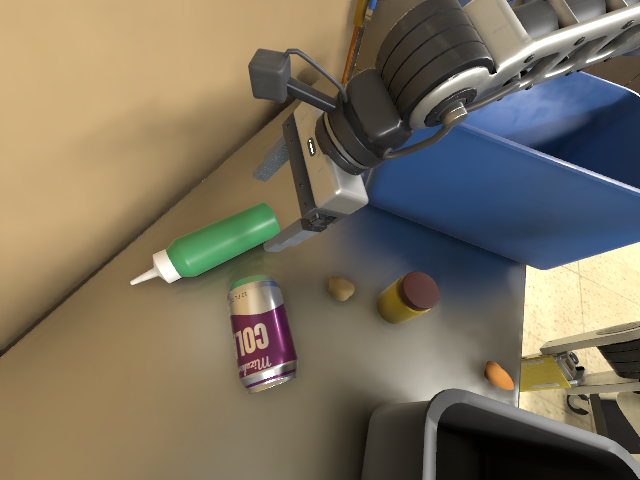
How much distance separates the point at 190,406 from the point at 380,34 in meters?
0.920

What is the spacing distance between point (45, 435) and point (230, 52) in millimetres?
508

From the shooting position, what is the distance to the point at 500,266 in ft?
1.483

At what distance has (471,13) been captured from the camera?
166 mm

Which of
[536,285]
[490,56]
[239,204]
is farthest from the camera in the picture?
[536,285]

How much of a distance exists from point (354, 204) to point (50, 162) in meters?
0.294

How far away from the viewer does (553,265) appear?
1.432ft

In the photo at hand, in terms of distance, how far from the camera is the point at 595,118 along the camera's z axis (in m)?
0.480

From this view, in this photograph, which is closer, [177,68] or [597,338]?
[177,68]

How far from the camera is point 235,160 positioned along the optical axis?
467mm

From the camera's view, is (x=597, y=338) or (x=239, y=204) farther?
(x=597, y=338)

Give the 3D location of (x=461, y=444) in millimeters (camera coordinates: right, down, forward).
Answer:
(172, 248, 303)

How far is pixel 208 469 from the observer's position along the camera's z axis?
25.7 cm

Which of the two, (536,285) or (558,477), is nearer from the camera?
(558,477)

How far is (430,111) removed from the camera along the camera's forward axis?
0.168 metres

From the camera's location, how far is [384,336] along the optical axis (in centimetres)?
35.4

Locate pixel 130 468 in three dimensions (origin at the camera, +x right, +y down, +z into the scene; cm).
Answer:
(-18.8, 22.7, 24.8)

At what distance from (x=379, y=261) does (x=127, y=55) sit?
1.320ft

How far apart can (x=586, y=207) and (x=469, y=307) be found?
0.200 metres

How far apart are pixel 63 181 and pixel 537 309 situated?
2029 mm

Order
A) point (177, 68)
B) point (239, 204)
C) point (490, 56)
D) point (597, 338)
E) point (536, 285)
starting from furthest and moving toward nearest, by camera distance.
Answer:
point (536, 285) > point (597, 338) > point (239, 204) > point (177, 68) > point (490, 56)

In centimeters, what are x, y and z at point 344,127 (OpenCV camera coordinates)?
(1.9, -8.5, 19.0)

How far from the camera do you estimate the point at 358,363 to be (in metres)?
0.331
